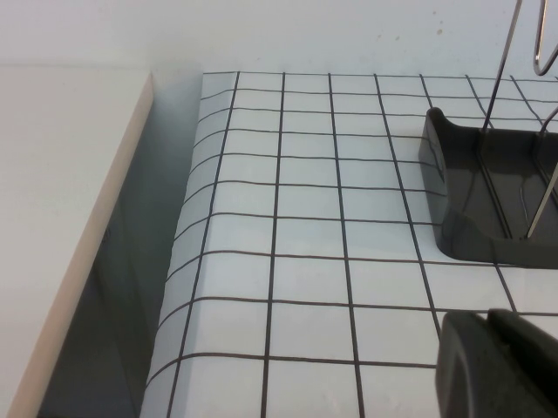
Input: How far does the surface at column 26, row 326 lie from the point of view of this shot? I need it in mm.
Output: 301 mm.
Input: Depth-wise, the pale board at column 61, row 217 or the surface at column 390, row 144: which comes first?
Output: The pale board at column 61, row 217.
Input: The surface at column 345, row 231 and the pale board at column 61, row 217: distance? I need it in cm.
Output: 20.3 cm.
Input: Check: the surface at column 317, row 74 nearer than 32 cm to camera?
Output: No.
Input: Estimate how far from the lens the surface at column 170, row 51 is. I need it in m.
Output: 0.557 m.
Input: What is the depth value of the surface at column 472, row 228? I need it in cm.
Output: 36.9 cm.
